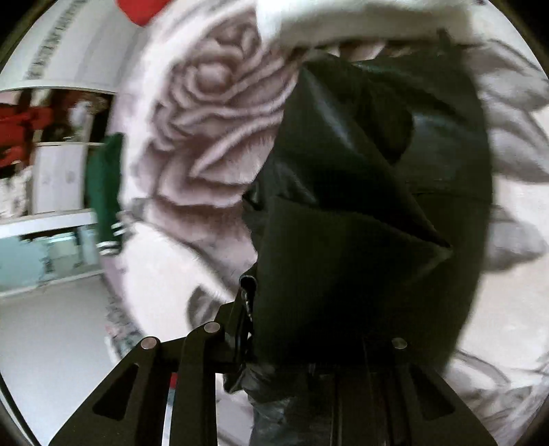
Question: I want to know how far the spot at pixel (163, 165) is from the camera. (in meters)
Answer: Depth: 0.328 m.

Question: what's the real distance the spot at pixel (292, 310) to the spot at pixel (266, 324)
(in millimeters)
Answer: I get 14 mm.

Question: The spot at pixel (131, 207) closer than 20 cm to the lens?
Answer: No.

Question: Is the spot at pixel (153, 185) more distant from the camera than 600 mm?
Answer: No.

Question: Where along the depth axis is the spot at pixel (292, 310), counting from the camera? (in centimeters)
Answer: 7.7 cm from the camera.

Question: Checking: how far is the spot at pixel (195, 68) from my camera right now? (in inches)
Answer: The camera is 10.9 in from the spot at pixel (195, 68).

